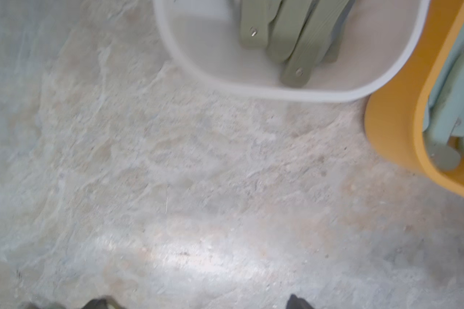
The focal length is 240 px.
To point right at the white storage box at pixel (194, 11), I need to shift 0.4 cm left and 10.4 cm up.
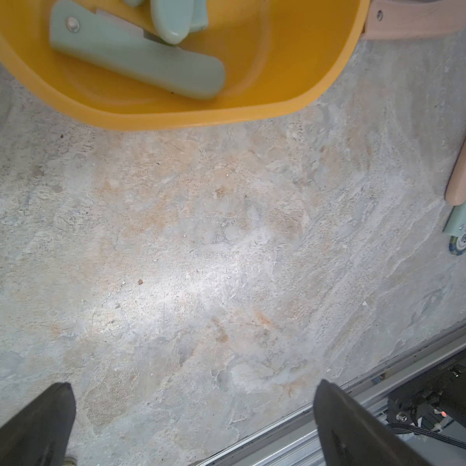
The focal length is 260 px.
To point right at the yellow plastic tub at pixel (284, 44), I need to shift 5.3 cm right and 11.7 cm up.
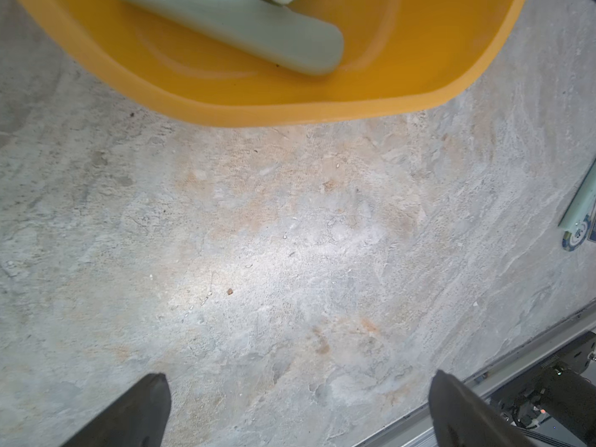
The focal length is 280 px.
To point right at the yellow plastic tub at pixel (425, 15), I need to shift 5.8 cm right and 10.9 cm up.
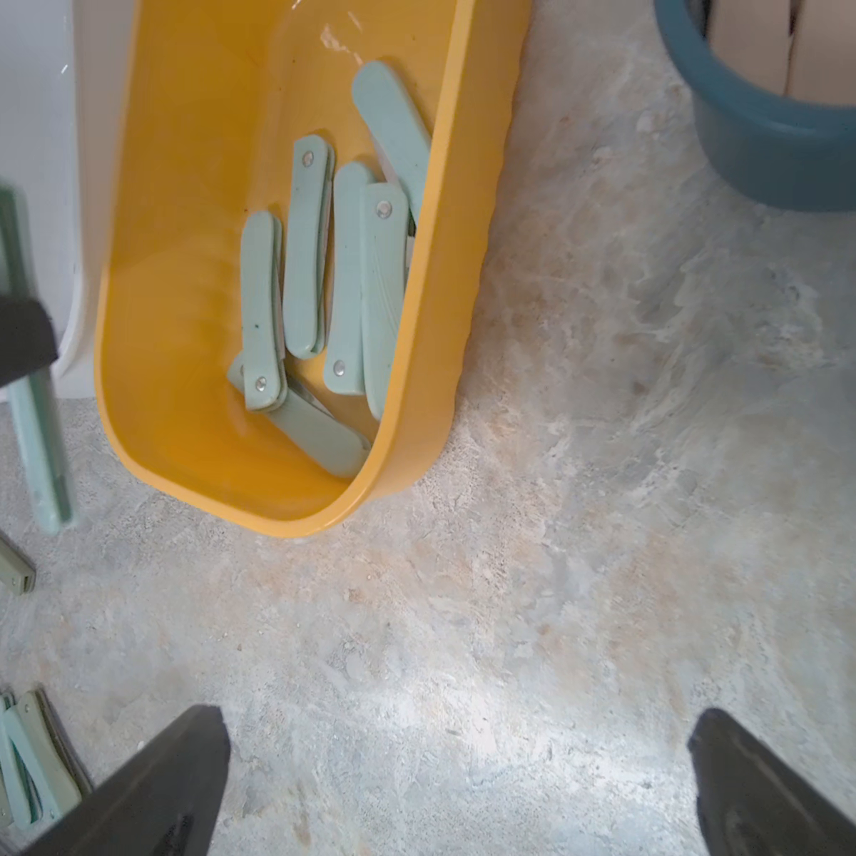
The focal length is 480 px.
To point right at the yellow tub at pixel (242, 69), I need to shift 10.8 cm left and 14.0 cm up.
